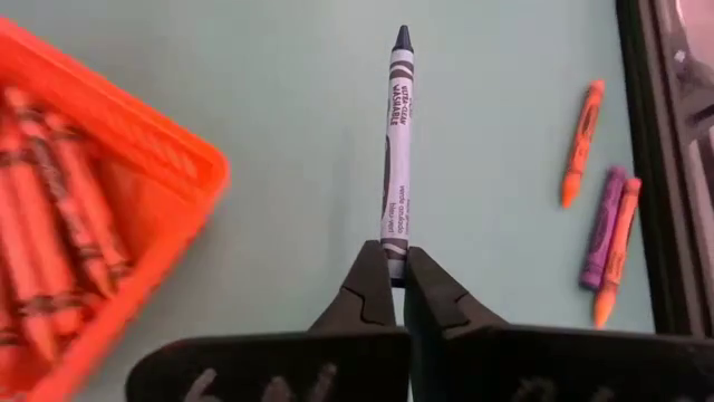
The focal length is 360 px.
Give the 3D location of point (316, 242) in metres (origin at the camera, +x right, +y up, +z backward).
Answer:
(-0.018, -0.017, -0.163)

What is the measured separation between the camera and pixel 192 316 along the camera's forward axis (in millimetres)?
144

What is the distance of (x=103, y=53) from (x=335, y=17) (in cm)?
11.7

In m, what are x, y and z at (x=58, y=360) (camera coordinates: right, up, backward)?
(-0.097, -0.051, -0.117)

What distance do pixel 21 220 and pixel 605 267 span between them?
0.253 m

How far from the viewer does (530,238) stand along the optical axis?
7.29 inches

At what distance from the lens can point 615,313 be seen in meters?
0.181

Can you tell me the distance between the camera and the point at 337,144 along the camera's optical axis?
0.180 meters

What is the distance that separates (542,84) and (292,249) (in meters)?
0.177

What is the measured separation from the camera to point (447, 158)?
0.623ft

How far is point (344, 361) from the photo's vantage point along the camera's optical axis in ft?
0.126

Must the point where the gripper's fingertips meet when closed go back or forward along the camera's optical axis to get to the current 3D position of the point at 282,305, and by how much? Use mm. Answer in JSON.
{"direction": "forward", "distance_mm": 43}

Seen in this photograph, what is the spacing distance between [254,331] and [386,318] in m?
0.098

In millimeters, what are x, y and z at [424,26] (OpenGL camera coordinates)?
(39, 104, -214)

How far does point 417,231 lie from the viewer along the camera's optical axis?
0.572 ft

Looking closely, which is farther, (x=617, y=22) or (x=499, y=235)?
(x=617, y=22)

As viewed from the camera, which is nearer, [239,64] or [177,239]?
[177,239]

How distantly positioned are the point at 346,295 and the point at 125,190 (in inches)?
4.79

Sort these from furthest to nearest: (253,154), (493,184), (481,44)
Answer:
(481,44), (493,184), (253,154)

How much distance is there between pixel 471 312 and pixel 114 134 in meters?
0.132

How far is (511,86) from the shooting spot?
0.213 m

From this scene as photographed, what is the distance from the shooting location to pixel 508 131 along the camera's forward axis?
0.203m

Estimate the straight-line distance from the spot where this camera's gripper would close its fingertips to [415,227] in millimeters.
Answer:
68

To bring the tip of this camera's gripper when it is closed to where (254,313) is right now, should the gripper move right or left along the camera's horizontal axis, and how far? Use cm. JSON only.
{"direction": "left", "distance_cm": 5.2}

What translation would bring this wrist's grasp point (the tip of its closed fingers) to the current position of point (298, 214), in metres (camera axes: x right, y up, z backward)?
(-0.037, 0.013, -0.056)

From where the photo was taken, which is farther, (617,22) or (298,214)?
(617,22)

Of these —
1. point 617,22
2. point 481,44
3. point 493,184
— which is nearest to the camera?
point 493,184
